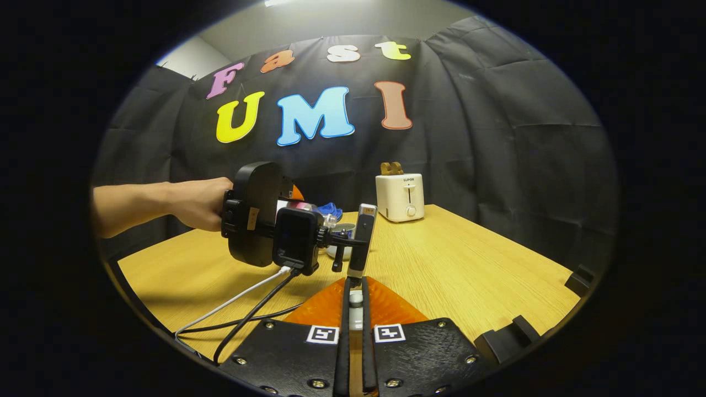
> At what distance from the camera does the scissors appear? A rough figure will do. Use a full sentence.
I can't find the scissors in this picture.
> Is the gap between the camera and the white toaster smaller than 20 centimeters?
No.
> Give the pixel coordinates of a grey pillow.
I can't find the grey pillow in this picture.
